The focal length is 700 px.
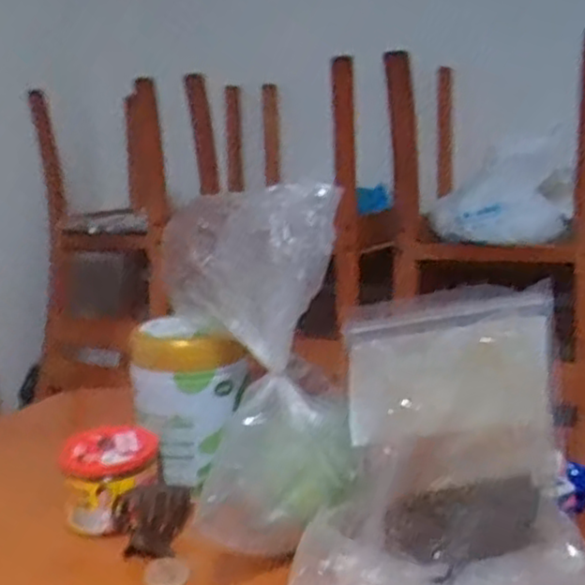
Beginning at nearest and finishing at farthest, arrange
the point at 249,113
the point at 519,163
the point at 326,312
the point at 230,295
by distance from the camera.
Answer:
the point at 230,295 → the point at 519,163 → the point at 326,312 → the point at 249,113

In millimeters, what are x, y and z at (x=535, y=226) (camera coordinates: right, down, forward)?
(418, -115, 1231)

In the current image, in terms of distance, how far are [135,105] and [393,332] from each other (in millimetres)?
1075

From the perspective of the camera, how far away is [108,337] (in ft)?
5.351

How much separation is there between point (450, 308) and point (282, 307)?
0.475 ft

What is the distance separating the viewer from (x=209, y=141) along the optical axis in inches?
58.16

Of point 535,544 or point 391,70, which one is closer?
point 535,544

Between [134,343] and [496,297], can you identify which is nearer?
[496,297]

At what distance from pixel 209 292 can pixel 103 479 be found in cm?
20.9

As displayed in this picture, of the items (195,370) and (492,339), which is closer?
(492,339)

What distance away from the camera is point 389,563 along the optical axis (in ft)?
1.802

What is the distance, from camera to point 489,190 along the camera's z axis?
133.0 cm

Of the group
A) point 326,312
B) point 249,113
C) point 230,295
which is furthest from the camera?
point 249,113

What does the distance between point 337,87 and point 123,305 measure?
2.282 ft

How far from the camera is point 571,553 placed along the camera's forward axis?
602mm

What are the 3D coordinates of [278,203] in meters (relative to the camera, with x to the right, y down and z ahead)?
(-0.012, -0.080, 0.628)

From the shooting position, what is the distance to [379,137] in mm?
1432

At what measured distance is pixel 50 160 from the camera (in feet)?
5.237

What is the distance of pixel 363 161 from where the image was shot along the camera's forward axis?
1.494m

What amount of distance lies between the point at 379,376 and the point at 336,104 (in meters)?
0.943

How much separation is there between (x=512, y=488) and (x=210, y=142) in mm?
1068

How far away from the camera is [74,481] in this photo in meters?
0.684

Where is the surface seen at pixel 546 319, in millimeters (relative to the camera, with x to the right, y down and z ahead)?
(215, 22, 611)
